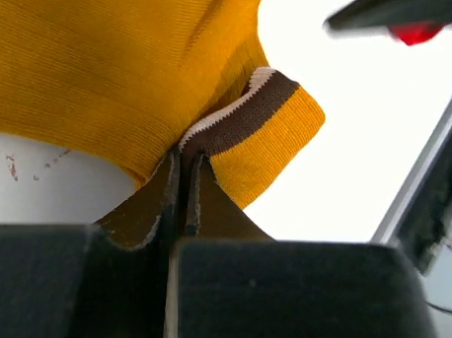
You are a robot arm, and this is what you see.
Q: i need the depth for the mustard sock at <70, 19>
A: 0.121 m.
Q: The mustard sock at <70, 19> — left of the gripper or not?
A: Yes.
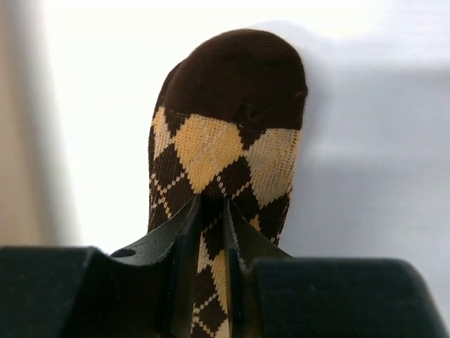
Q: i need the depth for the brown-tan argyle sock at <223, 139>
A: 0.129 m.
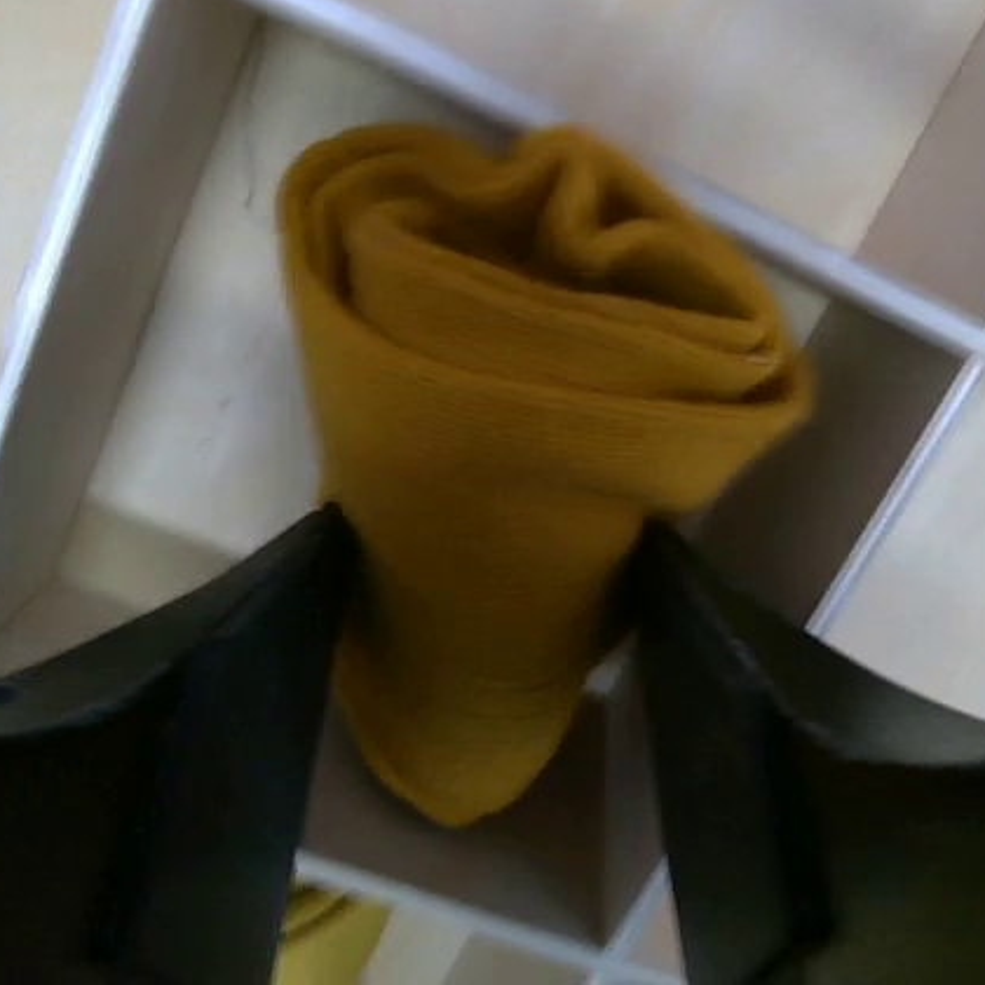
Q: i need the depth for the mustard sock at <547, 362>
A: 0.106 m.
